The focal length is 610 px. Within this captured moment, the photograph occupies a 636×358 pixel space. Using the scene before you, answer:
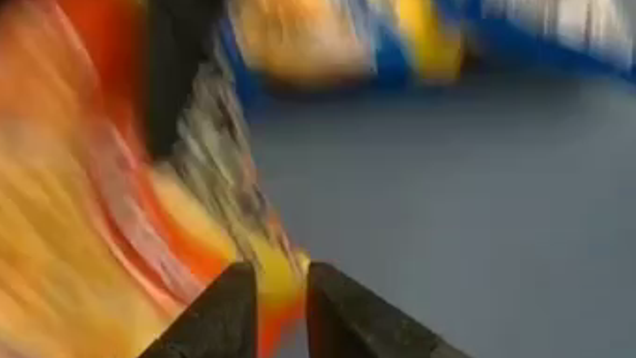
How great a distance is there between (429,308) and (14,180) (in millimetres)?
158

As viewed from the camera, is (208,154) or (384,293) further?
(384,293)

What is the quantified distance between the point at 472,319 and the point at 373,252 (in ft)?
0.145

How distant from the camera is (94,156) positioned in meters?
0.135

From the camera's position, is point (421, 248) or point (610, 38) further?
point (610, 38)

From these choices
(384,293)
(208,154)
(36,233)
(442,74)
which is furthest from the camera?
(442,74)

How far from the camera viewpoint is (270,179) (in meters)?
0.237

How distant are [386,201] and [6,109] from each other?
6.13 inches

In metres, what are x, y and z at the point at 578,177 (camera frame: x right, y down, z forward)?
(0.112, -0.001, 0.285)

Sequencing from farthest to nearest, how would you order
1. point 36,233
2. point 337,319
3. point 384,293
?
point 384,293, point 36,233, point 337,319

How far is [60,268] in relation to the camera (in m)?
0.132

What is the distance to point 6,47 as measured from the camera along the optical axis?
0.426ft

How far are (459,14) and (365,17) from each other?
0.036 meters

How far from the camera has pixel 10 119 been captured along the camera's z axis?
12.9 centimetres

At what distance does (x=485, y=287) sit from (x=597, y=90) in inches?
5.02

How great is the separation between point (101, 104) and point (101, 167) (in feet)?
0.049

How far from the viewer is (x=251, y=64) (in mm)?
224

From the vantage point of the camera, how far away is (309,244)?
23.0 centimetres

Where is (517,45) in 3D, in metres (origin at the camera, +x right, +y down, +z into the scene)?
(0.079, -0.054, 0.258)

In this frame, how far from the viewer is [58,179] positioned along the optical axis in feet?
0.432

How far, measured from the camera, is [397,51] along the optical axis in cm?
24.8

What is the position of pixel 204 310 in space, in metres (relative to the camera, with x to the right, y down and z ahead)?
(-0.016, 0.018, 0.083)

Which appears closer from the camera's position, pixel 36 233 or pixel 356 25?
pixel 36 233
